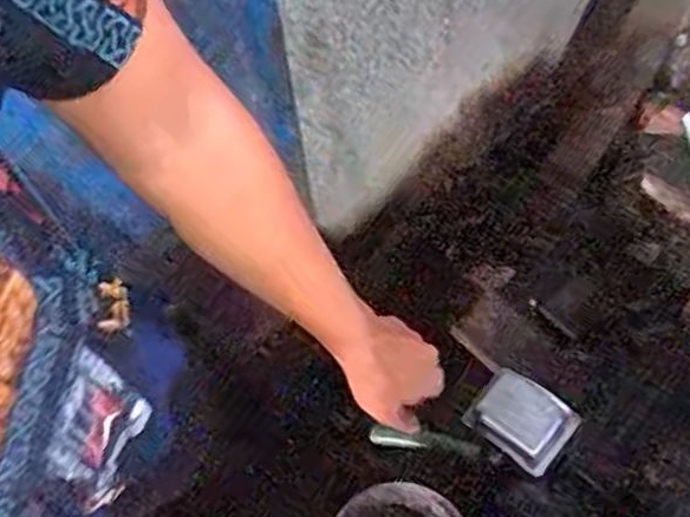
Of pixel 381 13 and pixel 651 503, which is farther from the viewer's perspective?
pixel 381 13

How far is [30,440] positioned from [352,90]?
0.82 meters

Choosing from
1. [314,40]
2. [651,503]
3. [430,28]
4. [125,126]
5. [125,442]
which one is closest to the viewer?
[125,126]

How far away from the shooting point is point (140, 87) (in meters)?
0.37

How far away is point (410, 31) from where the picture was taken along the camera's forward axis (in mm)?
1090

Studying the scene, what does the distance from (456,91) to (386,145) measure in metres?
0.18

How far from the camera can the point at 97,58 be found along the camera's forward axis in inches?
12.89

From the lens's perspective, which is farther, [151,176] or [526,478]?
[526,478]

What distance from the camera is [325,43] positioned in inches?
39.10

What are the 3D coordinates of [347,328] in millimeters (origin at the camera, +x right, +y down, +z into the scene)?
(2, 50, 525)

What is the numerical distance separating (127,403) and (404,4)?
2.447 feet

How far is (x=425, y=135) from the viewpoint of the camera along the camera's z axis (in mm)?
1357

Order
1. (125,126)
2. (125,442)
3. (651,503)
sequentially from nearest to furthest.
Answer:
(125,126) → (125,442) → (651,503)

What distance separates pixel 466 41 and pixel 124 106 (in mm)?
923

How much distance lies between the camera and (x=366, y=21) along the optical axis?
1.01m

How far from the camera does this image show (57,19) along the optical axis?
301 millimetres

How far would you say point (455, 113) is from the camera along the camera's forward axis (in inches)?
54.99

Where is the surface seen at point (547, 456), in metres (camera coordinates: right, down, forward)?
(0.180, 0.175, 0.648)

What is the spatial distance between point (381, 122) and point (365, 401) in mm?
696

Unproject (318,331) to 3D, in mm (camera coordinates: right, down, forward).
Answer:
(-19, 52, 528)

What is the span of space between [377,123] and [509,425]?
64.4cm

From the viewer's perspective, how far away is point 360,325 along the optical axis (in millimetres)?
527
